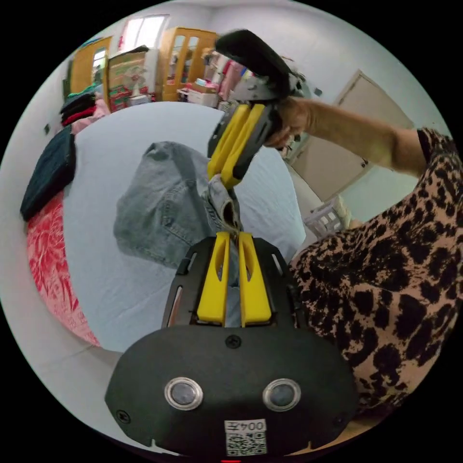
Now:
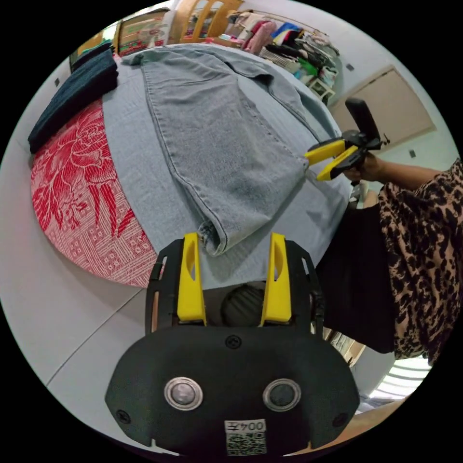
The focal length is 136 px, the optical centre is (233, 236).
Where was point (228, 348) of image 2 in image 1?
on the gripper
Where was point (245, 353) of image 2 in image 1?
on the gripper
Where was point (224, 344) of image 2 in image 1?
on the gripper
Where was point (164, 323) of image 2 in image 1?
on the gripper
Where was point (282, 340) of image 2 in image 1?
on the gripper
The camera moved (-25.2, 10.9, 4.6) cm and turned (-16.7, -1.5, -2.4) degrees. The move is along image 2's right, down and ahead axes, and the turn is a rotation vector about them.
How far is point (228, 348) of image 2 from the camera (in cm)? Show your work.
Match in image 1: it moves with the camera, so can't triangulate
Depth ≈ 4.3 cm
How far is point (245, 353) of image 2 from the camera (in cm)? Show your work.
Match in image 1: it moves with the camera, so can't triangulate
Depth ≈ 4.2 cm
